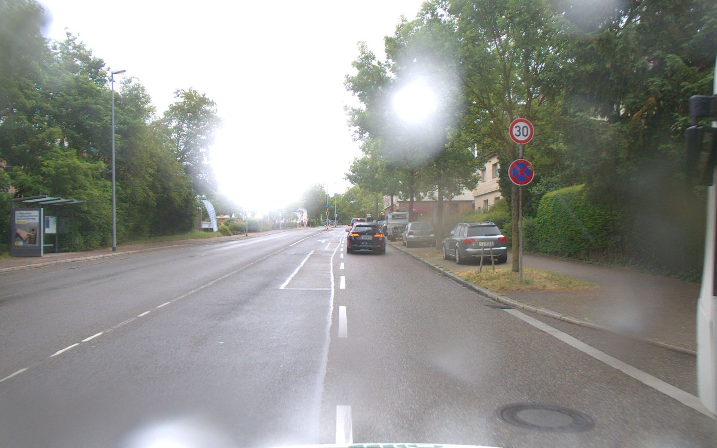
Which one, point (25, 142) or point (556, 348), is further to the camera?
point (25, 142)

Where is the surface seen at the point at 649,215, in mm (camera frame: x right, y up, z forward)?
(6347, 105, 13429)

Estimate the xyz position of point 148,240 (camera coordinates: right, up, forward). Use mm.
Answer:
(-17038, -1561, 47561)

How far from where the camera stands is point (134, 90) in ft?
137

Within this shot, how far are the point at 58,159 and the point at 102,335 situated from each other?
98.2 feet

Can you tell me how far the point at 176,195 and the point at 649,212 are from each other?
129 ft

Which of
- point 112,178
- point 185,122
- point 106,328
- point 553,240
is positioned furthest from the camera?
point 185,122

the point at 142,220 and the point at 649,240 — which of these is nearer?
the point at 649,240

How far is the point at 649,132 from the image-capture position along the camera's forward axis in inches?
530

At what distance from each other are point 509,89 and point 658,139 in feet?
13.2

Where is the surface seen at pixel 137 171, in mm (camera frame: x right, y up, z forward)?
(-15746, 3257, 41923)

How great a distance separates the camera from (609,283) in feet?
44.6

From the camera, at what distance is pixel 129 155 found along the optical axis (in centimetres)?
4130

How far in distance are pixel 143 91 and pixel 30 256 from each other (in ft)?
53.0

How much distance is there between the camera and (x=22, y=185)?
32819 mm

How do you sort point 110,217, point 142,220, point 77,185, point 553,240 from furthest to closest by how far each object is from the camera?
1. point 142,220
2. point 110,217
3. point 77,185
4. point 553,240

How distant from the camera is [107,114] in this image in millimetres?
39092

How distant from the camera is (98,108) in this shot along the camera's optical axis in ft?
128

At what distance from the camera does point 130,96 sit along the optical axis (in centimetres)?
4175

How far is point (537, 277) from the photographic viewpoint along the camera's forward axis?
15020 mm

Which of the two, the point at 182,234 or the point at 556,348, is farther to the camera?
the point at 182,234

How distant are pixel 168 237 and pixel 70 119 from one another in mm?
15026

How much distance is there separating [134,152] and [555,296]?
35763 mm
